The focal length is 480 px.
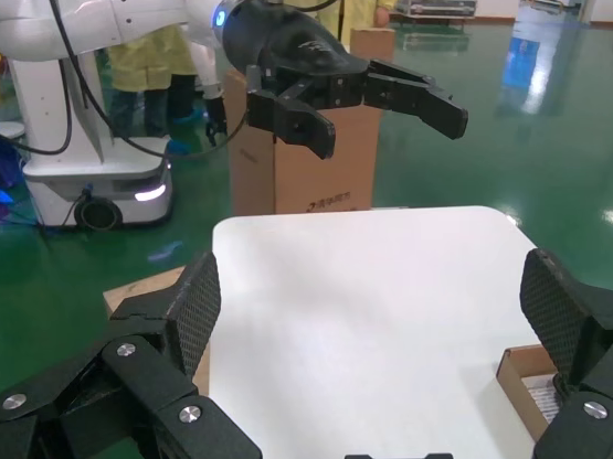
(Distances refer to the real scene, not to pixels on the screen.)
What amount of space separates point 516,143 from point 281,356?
323.3cm

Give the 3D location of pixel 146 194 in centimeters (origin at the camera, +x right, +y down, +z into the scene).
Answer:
(-81.2, -17.7, 253.2)

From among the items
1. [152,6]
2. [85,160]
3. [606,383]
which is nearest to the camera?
[606,383]

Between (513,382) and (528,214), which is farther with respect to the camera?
(528,214)

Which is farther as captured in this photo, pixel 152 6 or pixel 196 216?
pixel 196 216

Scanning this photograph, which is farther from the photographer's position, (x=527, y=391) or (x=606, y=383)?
(x=527, y=391)

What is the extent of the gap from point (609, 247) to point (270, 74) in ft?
8.19

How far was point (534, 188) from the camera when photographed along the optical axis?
9.309 ft

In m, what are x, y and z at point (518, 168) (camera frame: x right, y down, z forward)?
(1.394, -0.403, 3.068)

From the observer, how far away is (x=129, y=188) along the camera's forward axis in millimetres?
2558

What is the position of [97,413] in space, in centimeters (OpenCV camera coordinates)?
(-4.1, 3.6, 9.6)

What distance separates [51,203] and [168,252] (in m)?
0.67

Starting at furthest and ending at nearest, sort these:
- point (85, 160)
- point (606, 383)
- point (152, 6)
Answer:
point (85, 160)
point (152, 6)
point (606, 383)

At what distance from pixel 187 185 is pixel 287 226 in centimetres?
208.2

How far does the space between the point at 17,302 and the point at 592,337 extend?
2350mm

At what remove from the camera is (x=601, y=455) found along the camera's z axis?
0.219 ft

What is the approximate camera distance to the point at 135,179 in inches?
101.06

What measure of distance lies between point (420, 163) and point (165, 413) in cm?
322.6

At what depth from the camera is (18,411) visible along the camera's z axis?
0.09 m

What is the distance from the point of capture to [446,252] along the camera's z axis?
2.696 ft

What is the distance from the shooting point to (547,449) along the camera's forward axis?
0.07m

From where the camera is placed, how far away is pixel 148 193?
8.360ft

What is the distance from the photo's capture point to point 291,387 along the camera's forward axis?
602 millimetres
